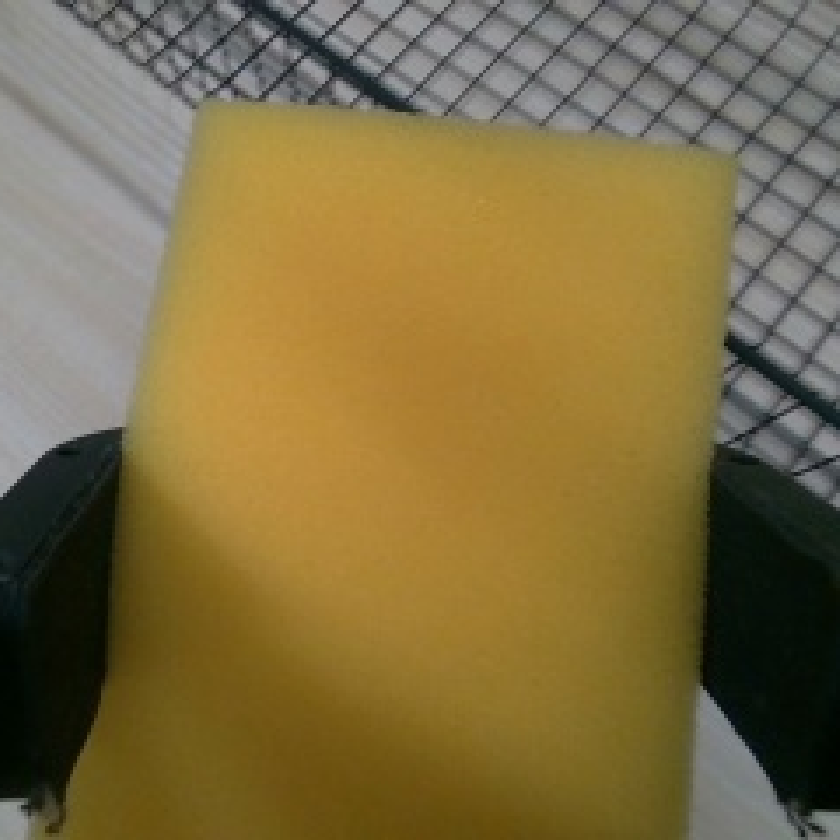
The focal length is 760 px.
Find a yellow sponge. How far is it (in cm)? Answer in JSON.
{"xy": [407, 568], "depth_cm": 8.2}
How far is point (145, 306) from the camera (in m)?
0.23
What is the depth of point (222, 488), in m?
0.09
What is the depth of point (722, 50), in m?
0.24
